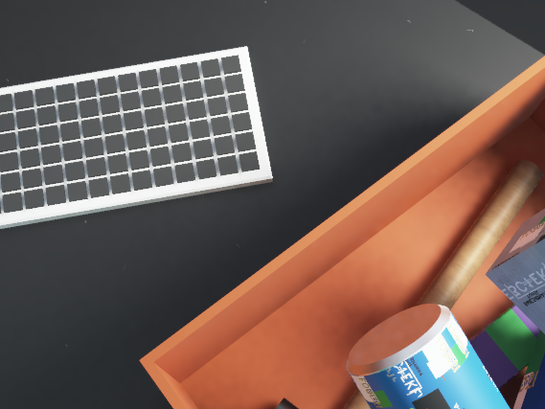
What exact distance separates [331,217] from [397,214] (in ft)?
0.556

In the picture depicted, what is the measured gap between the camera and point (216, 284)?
71.1 centimetres

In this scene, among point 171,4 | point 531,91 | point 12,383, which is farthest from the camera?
point 171,4

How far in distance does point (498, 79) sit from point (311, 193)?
0.204 m

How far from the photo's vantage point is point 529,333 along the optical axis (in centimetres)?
65.6

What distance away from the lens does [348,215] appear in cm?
55.3

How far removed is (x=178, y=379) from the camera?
66.0 cm

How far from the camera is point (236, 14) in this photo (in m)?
0.786

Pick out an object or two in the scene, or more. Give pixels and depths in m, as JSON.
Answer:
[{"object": "keyboard", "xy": [47, 150], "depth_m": 0.728}]

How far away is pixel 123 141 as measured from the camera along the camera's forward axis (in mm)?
730

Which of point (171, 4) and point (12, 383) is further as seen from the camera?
point (171, 4)

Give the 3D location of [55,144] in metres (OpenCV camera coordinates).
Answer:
(-0.193, -0.054, 0.733)

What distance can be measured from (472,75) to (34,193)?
40.9 centimetres

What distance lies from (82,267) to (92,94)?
0.157 meters

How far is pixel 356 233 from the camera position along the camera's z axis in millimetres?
643

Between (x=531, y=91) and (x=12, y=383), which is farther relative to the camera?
(x=12, y=383)

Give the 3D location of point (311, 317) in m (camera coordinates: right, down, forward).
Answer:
(0.033, 0.095, 0.701)

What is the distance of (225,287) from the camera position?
0.711m
